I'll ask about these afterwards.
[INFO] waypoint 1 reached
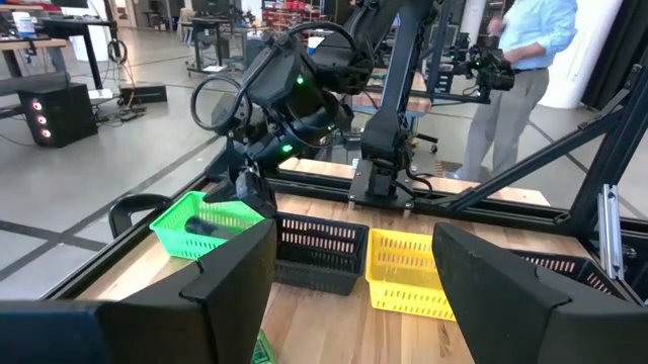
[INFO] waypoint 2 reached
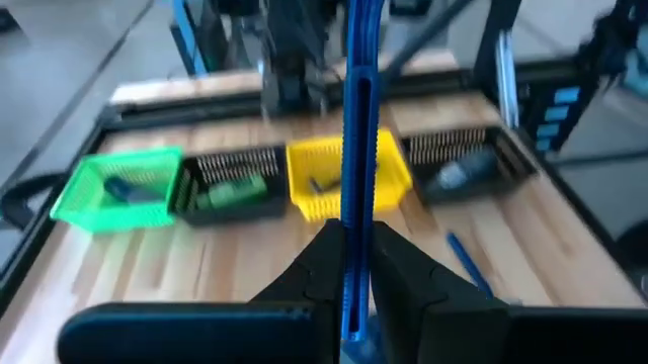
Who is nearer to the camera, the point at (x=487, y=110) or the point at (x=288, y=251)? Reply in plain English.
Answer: Of the point at (x=487, y=110) and the point at (x=288, y=251), the camera is closer to the point at (x=288, y=251).
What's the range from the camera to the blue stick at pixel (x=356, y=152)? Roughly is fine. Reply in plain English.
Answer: The range from the camera to the blue stick at pixel (x=356, y=152) is 0.1 metres.
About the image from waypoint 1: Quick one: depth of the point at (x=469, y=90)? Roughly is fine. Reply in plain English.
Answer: From the look of it, the point at (x=469, y=90) is 1.7 metres from the camera.
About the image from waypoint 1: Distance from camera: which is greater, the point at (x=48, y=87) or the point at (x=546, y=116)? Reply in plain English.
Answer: Of the two, the point at (x=48, y=87) and the point at (x=546, y=116), the farther is the point at (x=546, y=116).
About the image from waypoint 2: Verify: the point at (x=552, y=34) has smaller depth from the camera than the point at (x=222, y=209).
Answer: No.
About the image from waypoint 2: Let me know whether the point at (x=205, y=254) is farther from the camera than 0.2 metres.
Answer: Yes.
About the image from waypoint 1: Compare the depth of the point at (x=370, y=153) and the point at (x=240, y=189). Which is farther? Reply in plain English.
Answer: Of the point at (x=370, y=153) and the point at (x=240, y=189), the one with the larger depth is the point at (x=370, y=153).
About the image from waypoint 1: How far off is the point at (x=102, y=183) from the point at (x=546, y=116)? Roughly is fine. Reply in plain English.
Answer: The point at (x=102, y=183) lies at a distance from the point at (x=546, y=116) of about 5.1 metres.
